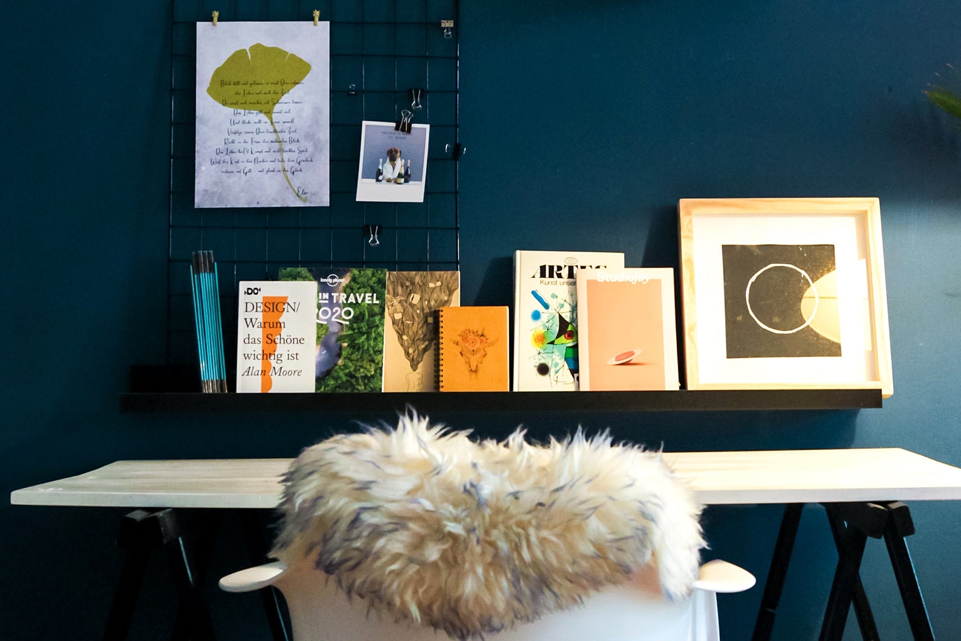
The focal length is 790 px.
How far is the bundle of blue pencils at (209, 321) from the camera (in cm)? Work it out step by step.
Edges: (201, 250), (214, 392)
Actual size: about 32.2 cm
Size in the image = sqrt((214 - 201)^2 + (392 - 250)^2) = 143 px
Depth = focal length * actual size / size in the image = 790 * 32.2 / 143 = 177.9 cm
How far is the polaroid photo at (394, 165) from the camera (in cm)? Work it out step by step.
Edges: (392, 122), (392, 202)
Actual size: about 19.3 cm
Size in the image = 202 - 122 = 80 px
Depth = focal length * actual size / size in the image = 790 * 19.3 / 80 = 190.6 cm
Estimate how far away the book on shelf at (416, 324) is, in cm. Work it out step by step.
Edges: (423, 271), (419, 391)
Actual size: about 27.8 cm
Size in the image = sqrt((423 - 419)^2 + (391 - 271)^2) = 120 px
Depth = focal length * actual size / size in the image = 790 * 27.8 / 120 = 183.0 cm
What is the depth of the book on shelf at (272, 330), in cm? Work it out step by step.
Edges: (276, 280), (276, 392)
Actual size: about 25.4 cm
Size in the image = 392 - 280 = 112 px
Depth = focal length * actual size / size in the image = 790 * 25.4 / 112 = 179.2 cm
